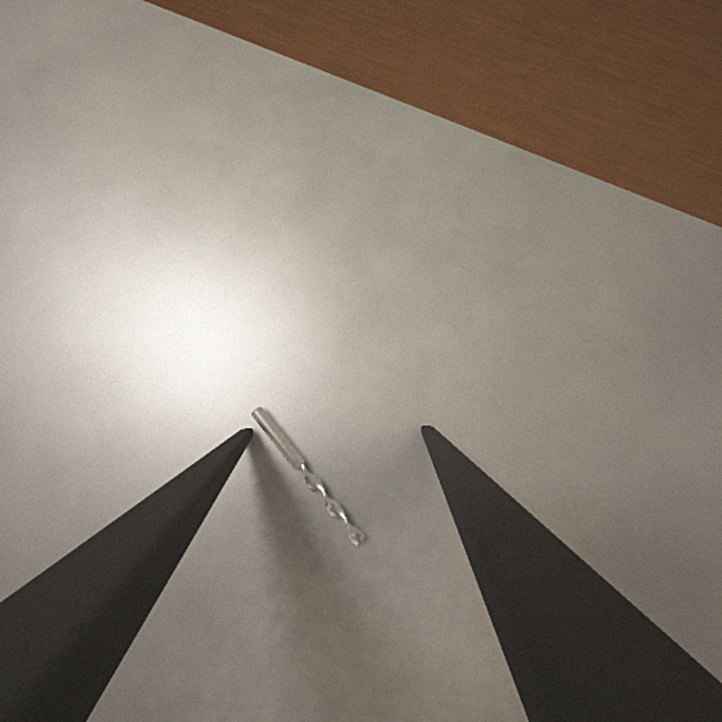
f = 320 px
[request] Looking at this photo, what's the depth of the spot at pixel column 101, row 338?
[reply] 12.4 cm.
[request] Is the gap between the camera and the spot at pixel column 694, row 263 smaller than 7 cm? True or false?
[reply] False.
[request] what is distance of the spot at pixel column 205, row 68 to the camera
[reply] 15.5 cm.
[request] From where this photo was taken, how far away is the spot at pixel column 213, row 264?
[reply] 13.2 cm.
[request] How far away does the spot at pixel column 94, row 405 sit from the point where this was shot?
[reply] 11.8 cm.
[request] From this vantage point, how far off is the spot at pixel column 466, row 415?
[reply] 11.9 cm.
